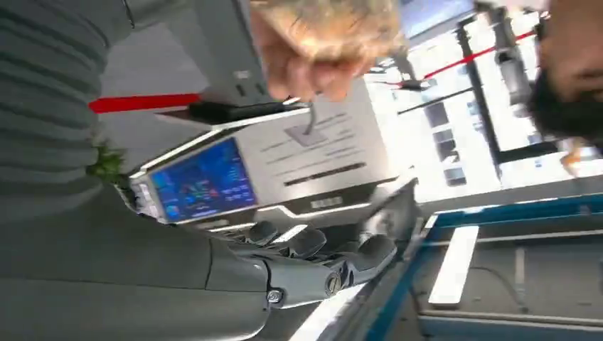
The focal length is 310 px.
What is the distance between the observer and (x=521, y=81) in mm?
1488

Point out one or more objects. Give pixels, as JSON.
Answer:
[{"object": "terminal", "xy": [264, 171]}, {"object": "thin dark card", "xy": [394, 214]}]
